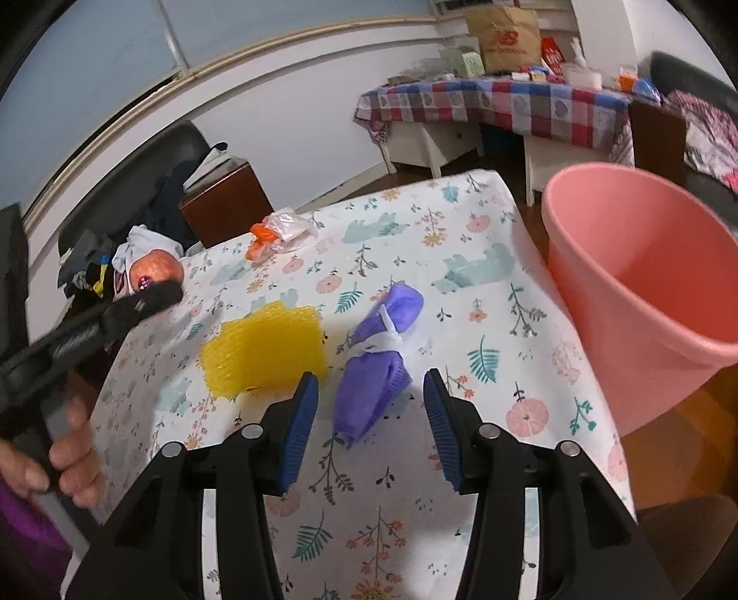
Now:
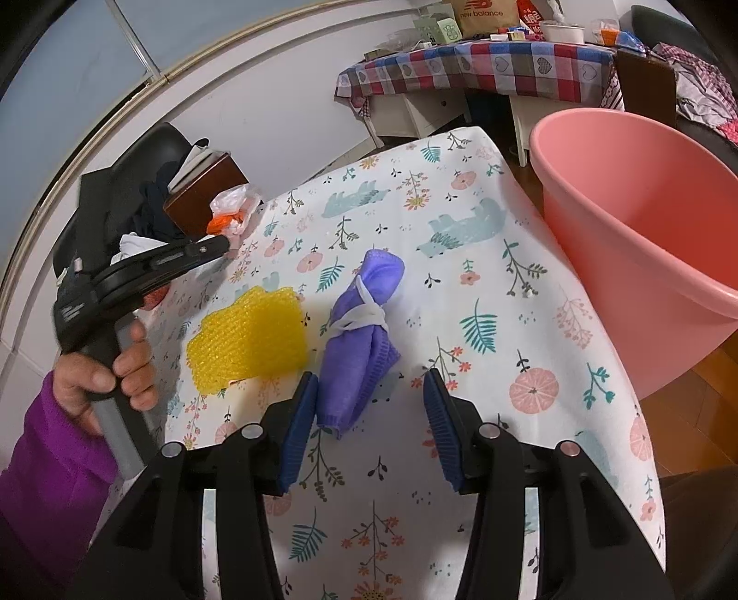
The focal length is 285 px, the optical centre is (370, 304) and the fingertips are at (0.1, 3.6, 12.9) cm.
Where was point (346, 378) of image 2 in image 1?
[363, 396]
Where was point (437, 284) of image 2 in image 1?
[448, 318]
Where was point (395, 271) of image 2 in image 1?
[416, 305]
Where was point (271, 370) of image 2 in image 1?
[288, 380]
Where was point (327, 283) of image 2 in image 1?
[346, 306]
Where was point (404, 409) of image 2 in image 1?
[413, 427]
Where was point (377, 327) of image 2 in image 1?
[396, 353]
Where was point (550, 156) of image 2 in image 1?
[560, 210]
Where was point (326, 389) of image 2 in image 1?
[343, 404]
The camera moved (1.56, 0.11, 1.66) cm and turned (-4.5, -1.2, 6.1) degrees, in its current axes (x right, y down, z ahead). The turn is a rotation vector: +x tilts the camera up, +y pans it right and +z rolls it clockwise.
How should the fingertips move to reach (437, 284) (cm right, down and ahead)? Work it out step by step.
Match in image 1: (448, 318)
Lens distortion: too large to triangulate
Depth by eye ≈ 16.1 cm
Right of the camera = (x − centre x) × depth / focal length = (437 − 370) × 16.1 / 285 = 3.8 cm
Down from the camera = (y − centre y) × depth / focal length = (284 − 304) × 16.1 / 285 = -1.1 cm
Offset = (right, down, depth) − fingertips = (3.8, -1.1, 16.1) − (0.1, 3.6, 12.9) = (3.7, -4.7, 3.2) cm
Between the fingers? no
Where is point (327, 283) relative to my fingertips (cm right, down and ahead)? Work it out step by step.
Match in image 1: (346, 306)
Lens distortion: small
Without the rotation = (346, 306) rotated by (4.5, 1.2, -6.1) degrees = (351, 286)
Parallax in x = 351 − 327 = 24 px
Pixels from centre = 351 − 370 = -19 px
Depth = (focal length × move right − pixels from centre × move ahead) / parallax = (285 × 1.56 − (-19) × 1.66) / 24 = (444.6 − (-31.54)) / 24 = 476.14 / 24 = 19.8 cm
Right of the camera = (x − centre x) × depth / focal length = (327 − 370) × 19.8 / 285 = -3.0 cm
Down from the camera = (y − centre y) × depth / focal length = (283 − 304) × 19.8 / 285 = -1.5 cm
Offset = (right, down, depth) − fingertips = (-3.0, -1.5, 19.8) − (0.1, 3.6, 12.9) = (-3.1, -5.1, 6.9) cm
Between the fingers? no
